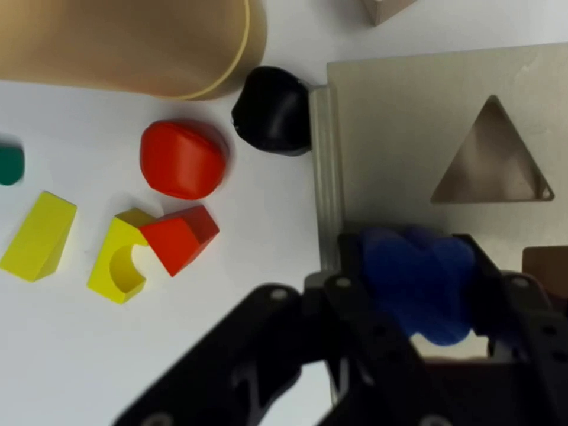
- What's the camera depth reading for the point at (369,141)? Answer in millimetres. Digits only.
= 173
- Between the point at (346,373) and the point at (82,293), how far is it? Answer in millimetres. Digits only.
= 315
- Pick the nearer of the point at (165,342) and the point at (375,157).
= point at (375,157)
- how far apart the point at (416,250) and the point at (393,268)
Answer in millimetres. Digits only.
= 11
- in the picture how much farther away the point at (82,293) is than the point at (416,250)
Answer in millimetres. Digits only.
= 217
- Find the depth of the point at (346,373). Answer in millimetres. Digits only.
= 103
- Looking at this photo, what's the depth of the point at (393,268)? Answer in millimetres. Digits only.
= 143
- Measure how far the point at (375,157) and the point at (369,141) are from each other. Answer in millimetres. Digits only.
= 7
